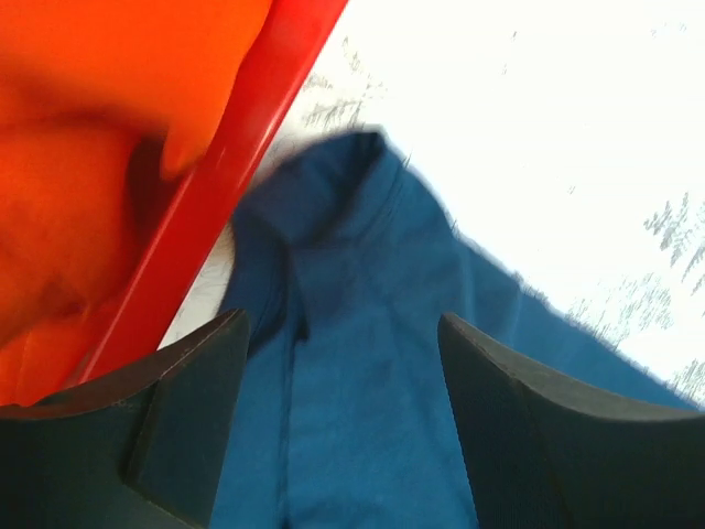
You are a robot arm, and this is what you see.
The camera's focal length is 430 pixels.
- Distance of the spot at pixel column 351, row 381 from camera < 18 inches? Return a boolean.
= true
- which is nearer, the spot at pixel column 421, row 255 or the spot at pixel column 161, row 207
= spot at pixel column 161, row 207
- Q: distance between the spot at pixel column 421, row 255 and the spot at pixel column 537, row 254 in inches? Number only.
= 2.5
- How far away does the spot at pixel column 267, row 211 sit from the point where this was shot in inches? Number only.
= 7.2
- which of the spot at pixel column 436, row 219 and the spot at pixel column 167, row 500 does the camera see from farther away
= spot at pixel column 436, row 219
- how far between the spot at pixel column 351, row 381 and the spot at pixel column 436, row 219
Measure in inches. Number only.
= 3.5
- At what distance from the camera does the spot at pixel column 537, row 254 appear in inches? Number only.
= 8.5
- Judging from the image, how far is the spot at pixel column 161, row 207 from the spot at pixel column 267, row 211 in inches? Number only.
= 3.1
